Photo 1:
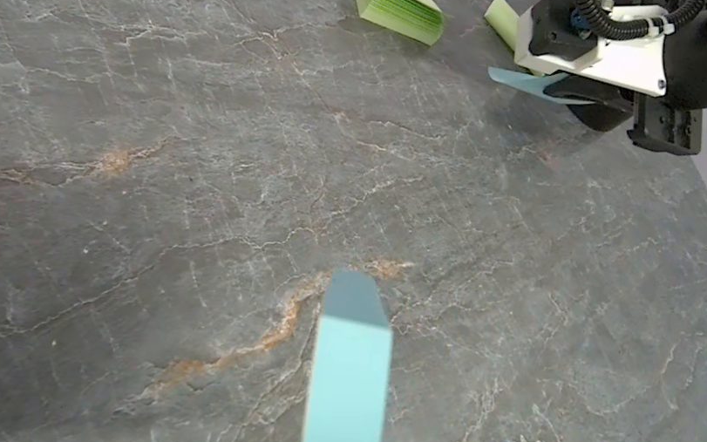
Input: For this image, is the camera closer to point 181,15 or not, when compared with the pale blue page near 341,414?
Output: No.
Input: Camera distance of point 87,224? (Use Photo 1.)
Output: 25.7 cm.
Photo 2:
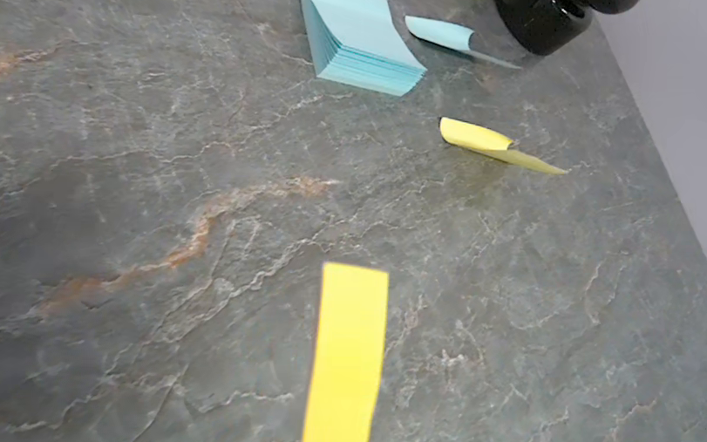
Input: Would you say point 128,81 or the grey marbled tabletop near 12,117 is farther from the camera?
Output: Point 128,81.
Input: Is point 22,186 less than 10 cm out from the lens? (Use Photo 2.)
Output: No.
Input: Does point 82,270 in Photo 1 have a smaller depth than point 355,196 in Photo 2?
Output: Yes.
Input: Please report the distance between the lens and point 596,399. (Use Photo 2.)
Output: 43.2 cm.
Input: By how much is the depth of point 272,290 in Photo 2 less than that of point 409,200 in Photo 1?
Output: 10.1 cm.
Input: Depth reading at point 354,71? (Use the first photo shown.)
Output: 41.7 cm.
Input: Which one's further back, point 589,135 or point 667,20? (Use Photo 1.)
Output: Point 589,135.
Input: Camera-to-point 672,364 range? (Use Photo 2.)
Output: 52.4 cm.
